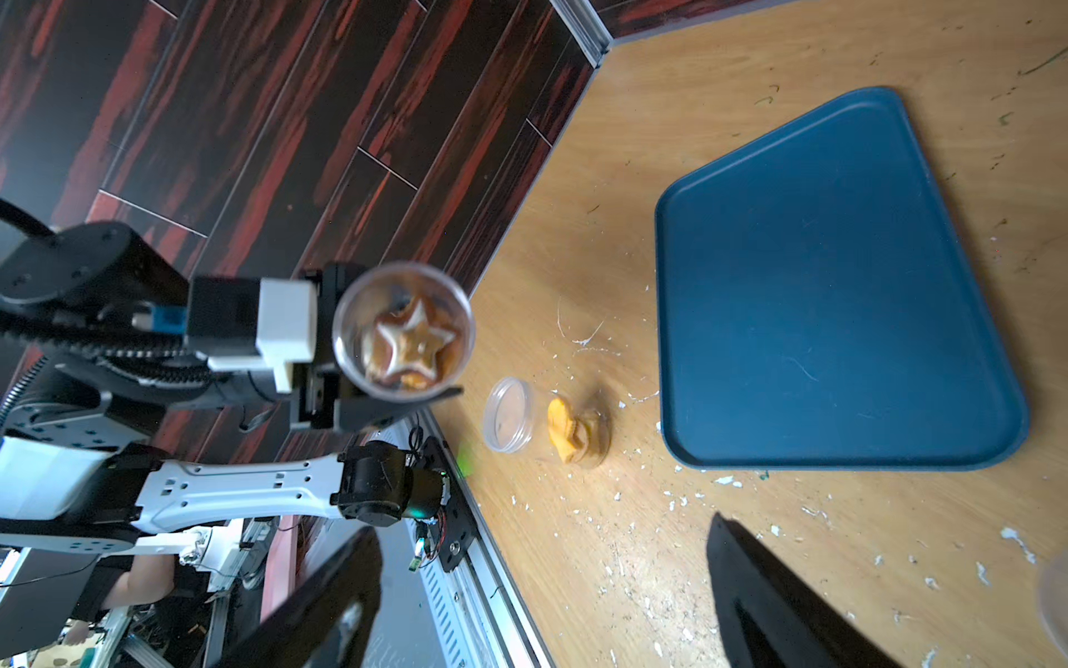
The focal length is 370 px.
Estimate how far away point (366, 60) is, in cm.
58.0
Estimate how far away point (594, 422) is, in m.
0.395
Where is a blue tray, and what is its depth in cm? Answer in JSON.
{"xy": [832, 353], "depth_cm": 28.6}
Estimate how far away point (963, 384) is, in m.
0.234
